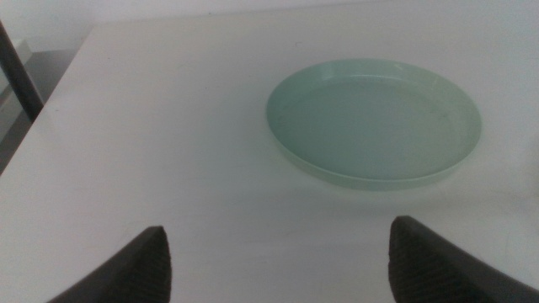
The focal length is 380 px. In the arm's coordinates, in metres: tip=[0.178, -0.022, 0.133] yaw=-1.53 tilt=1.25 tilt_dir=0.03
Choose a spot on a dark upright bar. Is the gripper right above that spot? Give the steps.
Dark upright bar: at (17, 76)
Going straight down, the gripper lands: below the image
Offset right in the image ≈ -0.254 m
Offset up in the image ≈ 0.275 m
Image right, in the arm's axes = (cos(yaw), sin(yaw)) = (cos(-1.53), sin(-1.53)) = (0.041, -0.999)
Image up, in the arm's axes = (-sin(yaw), cos(yaw)) = (0.999, 0.041)
Move = offset right × image right + offset up × image up = -0.254 × (0.041, -0.999) + 0.275 × (0.999, 0.041) = (0.264, 0.265) m
Target = tip + move = (0.178, -0.022) + (0.264, 0.265) = (0.442, 0.243) m
Length of the move = √(0.264² + 0.265²) = 0.374 m
Lined up (within 0.02 m)? 0.374 ≥ 0.02, so no
